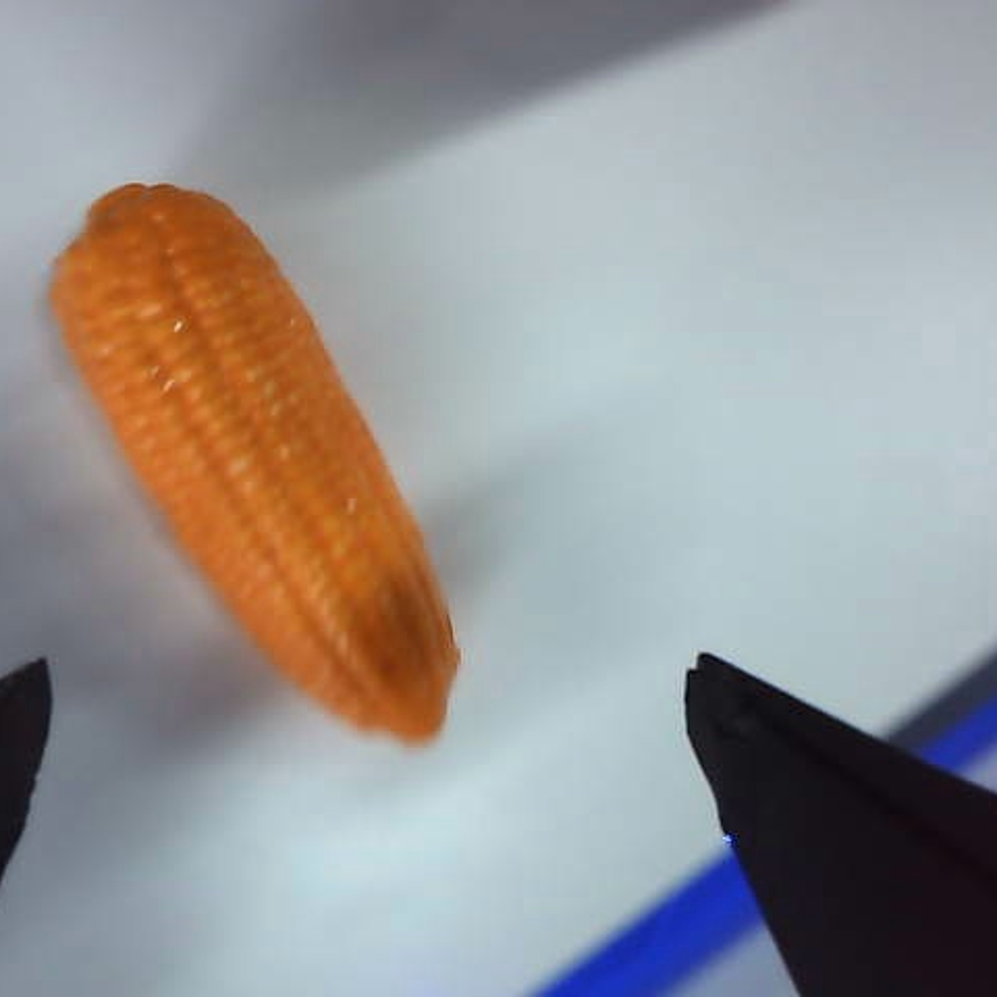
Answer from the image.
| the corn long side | 13.5 centimeters |
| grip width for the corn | 4.8 centimeters |
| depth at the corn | 18.7 centimeters |
